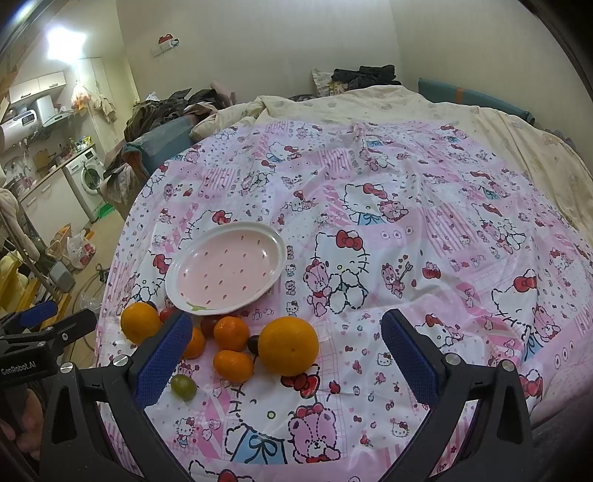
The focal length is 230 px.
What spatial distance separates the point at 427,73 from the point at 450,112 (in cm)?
69.1

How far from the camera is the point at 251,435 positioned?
156 millimetres

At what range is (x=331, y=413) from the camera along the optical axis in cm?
16.9

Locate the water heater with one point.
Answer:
(22, 126)

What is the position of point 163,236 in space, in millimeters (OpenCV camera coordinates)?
(-253, -21, 419)

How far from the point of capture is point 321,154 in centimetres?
56.8

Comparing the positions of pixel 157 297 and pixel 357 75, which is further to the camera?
pixel 357 75

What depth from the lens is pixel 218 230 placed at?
408 mm

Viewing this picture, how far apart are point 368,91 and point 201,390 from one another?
1.497 m

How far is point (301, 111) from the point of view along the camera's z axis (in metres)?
0.840

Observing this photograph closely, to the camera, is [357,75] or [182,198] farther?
[357,75]

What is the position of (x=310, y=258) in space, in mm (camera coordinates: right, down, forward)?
(33, 17, 332)

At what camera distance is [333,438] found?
0.148 m

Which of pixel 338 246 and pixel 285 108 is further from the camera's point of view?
pixel 285 108

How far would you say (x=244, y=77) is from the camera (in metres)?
1.258

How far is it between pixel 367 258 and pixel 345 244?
43mm

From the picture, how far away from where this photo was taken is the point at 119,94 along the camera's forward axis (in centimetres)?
205.4

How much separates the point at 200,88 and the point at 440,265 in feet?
5.619
